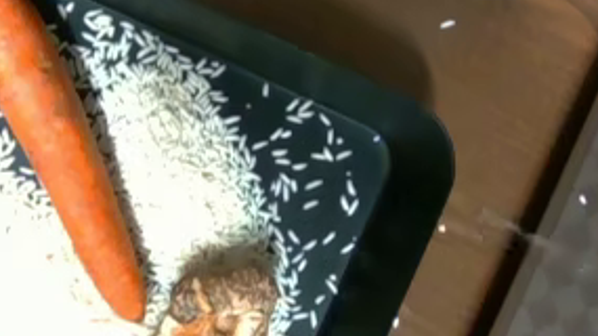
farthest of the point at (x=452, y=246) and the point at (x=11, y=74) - The point at (x=452, y=246).
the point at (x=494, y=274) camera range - 30.1 cm.
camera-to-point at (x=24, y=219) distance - 25.7 cm.
